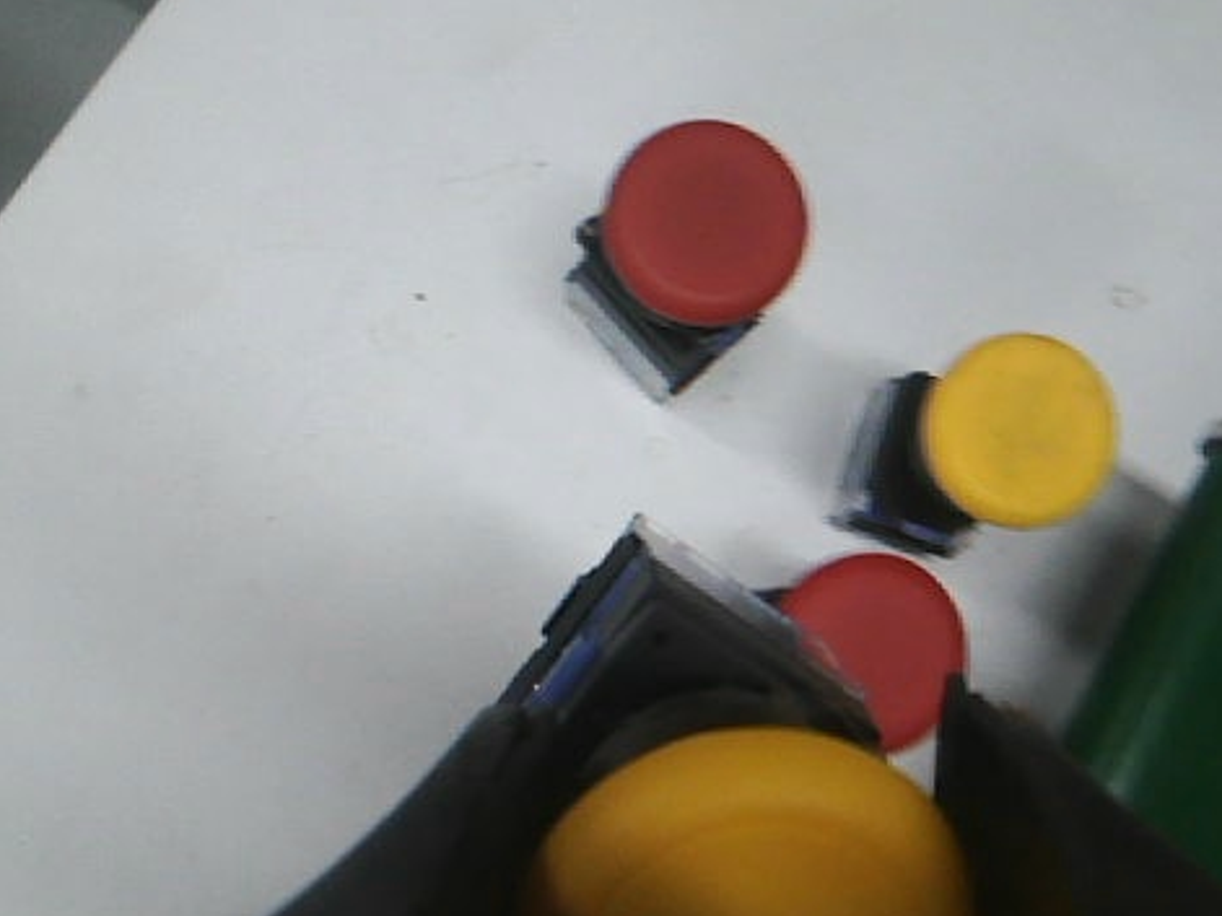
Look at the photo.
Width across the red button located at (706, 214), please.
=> 36mm.
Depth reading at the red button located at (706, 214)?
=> 229mm.
